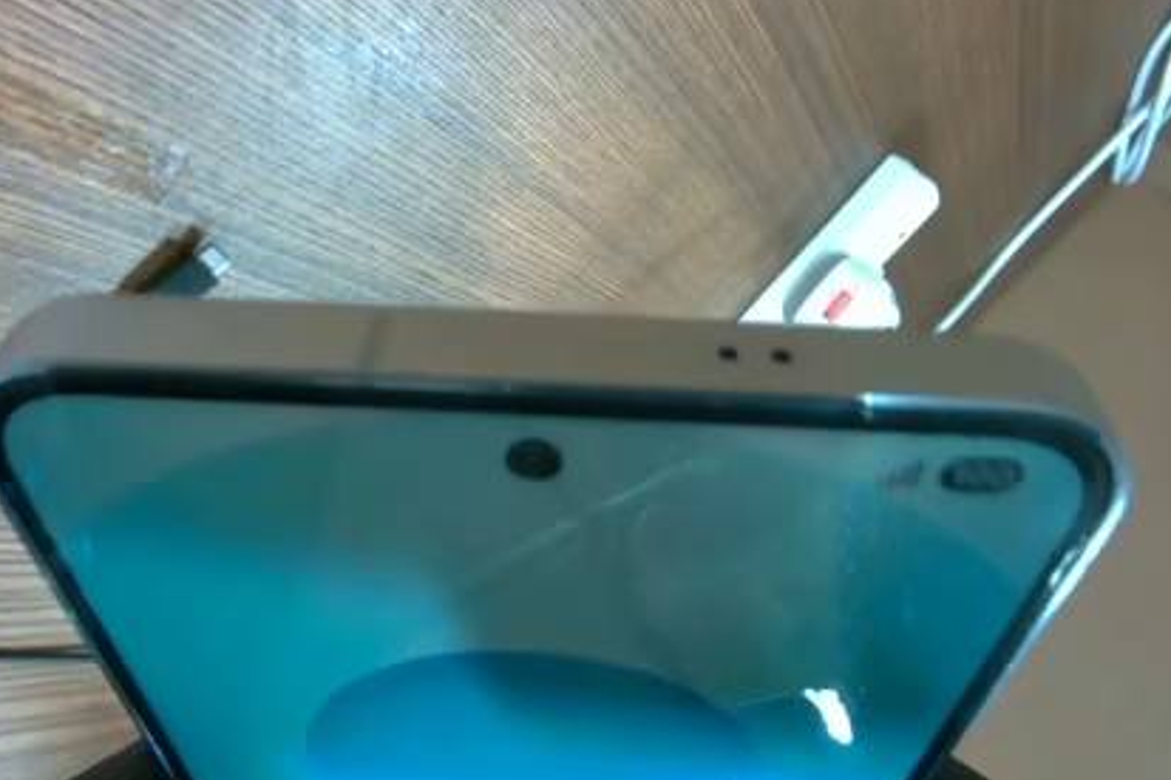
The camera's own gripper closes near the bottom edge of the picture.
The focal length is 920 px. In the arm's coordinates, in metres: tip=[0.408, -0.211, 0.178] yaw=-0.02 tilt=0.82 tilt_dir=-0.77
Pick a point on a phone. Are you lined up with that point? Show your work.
Phone: pixel (559, 594)
Spot straight below the gripper: (547, 777)
Error right in the image ≈ 0.002 m
Error up in the image ≈ 0.038 m
Image right, in the arm's axes = (cos(yaw), sin(yaw)) = (cos(-0.02), sin(-0.02)) = (1.000, -0.020)
Image up, in the arm's axes = (-sin(yaw), cos(yaw)) = (0.020, 1.000)
Move = error right * image right + error up * image up = 0.002 * (1.000, -0.020) + 0.038 * (0.020, 1.000) = (0.003, 0.038) m
Goal = tip + move = (0.408, -0.211) + (0.003, 0.038) = (0.411, -0.173) m
Distance to move = sqrt(0.003^2 + 0.038^2) = 0.038 m
Lined up (within 0.02 m)? 0.038 >= 0.02, so no
